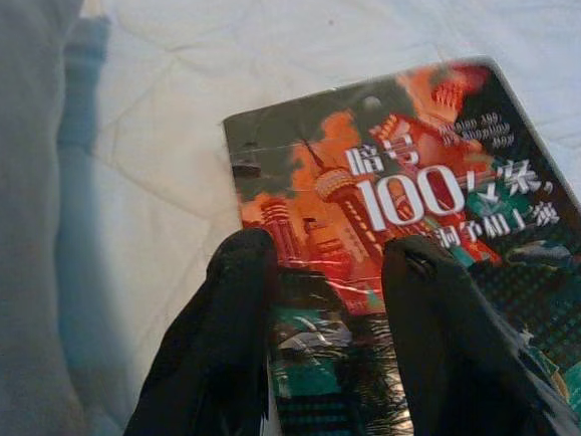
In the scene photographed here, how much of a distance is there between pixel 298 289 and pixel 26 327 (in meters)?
0.09

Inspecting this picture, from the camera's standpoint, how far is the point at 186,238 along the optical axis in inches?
7.53

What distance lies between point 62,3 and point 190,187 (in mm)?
114

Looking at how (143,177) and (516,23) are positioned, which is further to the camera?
(516,23)

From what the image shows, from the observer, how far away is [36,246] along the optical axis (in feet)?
0.47

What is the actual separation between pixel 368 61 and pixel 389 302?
19.0 centimetres

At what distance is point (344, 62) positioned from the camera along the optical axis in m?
0.25

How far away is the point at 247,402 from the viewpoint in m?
0.07

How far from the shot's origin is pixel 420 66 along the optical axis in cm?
23.9

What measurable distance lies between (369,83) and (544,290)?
0.13 metres

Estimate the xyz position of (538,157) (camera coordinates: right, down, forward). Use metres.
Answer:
(0.109, -0.027, 0.177)

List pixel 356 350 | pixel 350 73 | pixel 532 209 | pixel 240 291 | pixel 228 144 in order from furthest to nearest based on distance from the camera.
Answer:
pixel 350 73 → pixel 228 144 → pixel 532 209 → pixel 356 350 → pixel 240 291

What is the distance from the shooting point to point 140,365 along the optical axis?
16.6 centimetres

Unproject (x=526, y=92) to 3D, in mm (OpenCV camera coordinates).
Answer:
(132, -70, 225)

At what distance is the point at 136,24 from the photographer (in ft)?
0.91

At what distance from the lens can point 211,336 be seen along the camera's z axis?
0.06m

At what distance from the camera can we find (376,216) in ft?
0.54

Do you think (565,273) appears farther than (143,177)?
No

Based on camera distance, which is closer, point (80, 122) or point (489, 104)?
point (489, 104)

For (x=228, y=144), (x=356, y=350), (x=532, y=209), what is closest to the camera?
(x=356, y=350)

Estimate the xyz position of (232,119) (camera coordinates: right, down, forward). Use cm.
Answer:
(-3.1, -5.2, 21.6)

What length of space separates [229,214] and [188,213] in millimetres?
22

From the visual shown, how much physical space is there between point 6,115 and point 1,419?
0.10m
